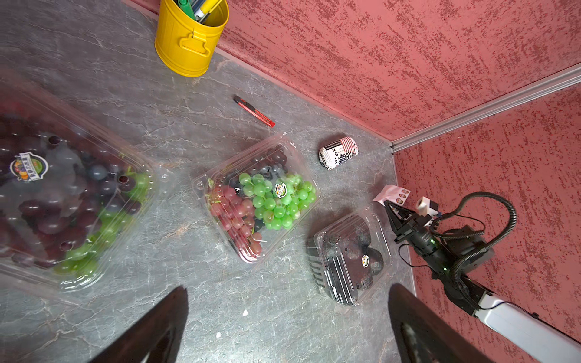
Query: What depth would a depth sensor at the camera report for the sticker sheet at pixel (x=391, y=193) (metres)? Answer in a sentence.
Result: The distance between the lens and the sticker sheet at pixel (x=391, y=193) is 0.62 m.
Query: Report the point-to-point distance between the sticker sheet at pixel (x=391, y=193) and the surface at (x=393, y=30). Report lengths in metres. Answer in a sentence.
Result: distance from the sticker sheet at pixel (x=391, y=193) to the surface at (x=393, y=30) is roughly 0.40 m
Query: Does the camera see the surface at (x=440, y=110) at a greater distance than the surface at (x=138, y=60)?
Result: yes
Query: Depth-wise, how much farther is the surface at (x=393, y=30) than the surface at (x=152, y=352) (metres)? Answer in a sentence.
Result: The additional distance from the camera to the surface at (x=393, y=30), beyond the surface at (x=152, y=352), is 0.34 m.
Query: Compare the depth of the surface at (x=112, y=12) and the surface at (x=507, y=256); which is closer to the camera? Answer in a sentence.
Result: Of the surface at (x=112, y=12) and the surface at (x=507, y=256), nearest the camera position is the surface at (x=112, y=12).
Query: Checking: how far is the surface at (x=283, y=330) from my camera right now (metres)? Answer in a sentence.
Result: The estimated depth of the surface at (x=283, y=330) from the camera is 0.38 m.
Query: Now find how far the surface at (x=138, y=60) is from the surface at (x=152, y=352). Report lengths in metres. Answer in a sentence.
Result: The surface at (x=152, y=352) and the surface at (x=138, y=60) are 0.41 m apart.
